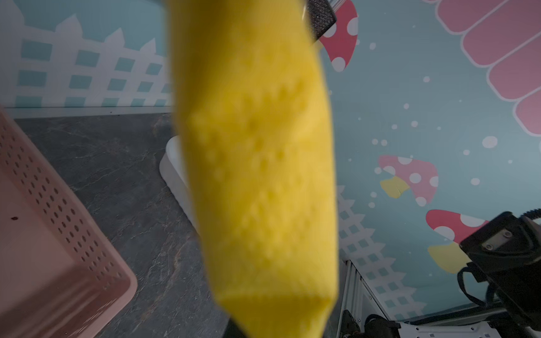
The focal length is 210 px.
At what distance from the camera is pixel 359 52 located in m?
0.650

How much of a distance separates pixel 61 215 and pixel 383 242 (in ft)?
2.797

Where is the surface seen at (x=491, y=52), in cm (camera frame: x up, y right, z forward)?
(28.0, 57.1, 51.7)

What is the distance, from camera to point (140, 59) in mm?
418

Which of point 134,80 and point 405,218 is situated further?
point 405,218

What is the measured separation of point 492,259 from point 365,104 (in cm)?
54.8

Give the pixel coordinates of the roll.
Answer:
(255,144)

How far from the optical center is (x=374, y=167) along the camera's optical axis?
0.708 meters

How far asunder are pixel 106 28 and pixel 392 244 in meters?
0.936

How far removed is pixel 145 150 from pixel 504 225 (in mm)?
575

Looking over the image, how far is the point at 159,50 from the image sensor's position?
0.427 meters

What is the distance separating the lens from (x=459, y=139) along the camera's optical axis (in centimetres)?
58.9

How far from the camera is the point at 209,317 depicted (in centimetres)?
37.0

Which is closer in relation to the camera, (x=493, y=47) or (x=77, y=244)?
(x=77, y=244)

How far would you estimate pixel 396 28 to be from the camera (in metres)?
0.594

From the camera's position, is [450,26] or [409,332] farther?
[450,26]

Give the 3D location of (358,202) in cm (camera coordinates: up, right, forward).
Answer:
(-11.3, 32.4, 76.1)

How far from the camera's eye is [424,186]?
65.6 cm
